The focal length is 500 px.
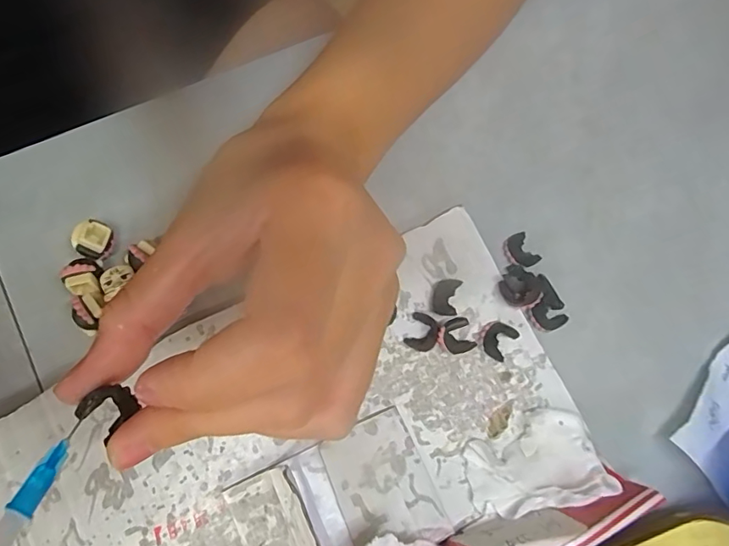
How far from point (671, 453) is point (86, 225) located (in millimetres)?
262

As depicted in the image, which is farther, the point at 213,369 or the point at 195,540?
the point at 195,540

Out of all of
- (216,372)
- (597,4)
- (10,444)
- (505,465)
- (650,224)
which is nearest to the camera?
(216,372)

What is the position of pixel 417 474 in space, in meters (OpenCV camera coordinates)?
(0.019, 0.080, 0.201)

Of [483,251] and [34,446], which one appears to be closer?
[34,446]

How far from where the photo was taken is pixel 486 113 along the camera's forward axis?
0.840ft

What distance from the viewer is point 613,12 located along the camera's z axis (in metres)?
0.290

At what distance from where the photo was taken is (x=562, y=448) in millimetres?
215

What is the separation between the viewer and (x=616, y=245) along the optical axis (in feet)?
0.823

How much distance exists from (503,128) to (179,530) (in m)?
0.230

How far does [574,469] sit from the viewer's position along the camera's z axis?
0.212 metres

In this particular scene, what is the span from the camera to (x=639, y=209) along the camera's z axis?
0.259 meters

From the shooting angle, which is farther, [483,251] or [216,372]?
[483,251]

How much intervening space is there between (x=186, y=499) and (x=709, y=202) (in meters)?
0.275

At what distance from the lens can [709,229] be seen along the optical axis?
0.866 ft

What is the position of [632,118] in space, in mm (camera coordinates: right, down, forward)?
(131, -77, 272)

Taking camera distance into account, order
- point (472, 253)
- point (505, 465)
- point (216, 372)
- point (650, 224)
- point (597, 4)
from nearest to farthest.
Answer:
point (216, 372)
point (505, 465)
point (472, 253)
point (650, 224)
point (597, 4)

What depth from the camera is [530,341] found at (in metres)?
0.228

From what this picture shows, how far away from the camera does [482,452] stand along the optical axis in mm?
210

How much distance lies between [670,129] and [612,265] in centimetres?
8.3

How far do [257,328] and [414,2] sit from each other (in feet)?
0.542

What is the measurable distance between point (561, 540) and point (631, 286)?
120 millimetres

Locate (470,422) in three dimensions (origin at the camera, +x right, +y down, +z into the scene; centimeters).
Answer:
(4.1, 6.2, 21.4)
